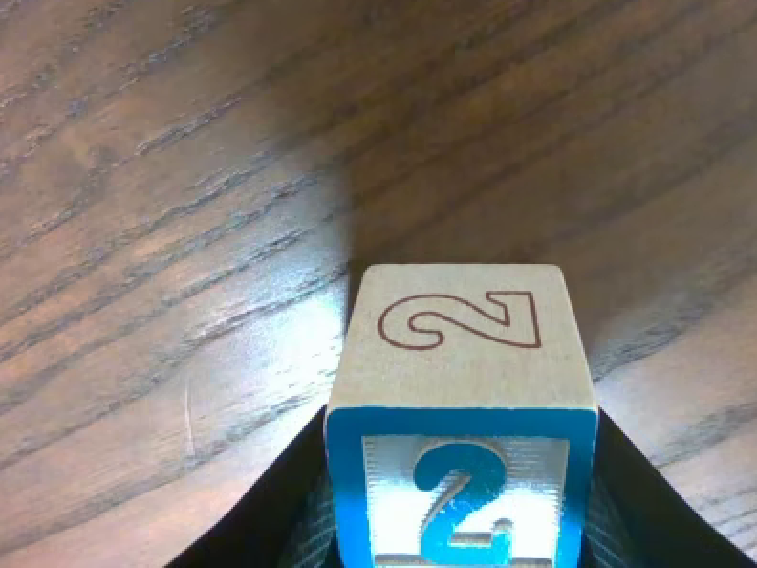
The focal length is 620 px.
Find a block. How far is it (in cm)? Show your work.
Location: (461, 423)
Edges: (325, 415), (597, 415)
Span in pixels = 597 - 325 = 272 px
Real span ≈ 2.9 cm
Distance from the camera = focal length · real span / span in pixels = 620 · 2.9 / 272 = 6.6 cm
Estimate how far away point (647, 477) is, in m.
0.07
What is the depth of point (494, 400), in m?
0.07
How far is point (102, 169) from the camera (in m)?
0.09
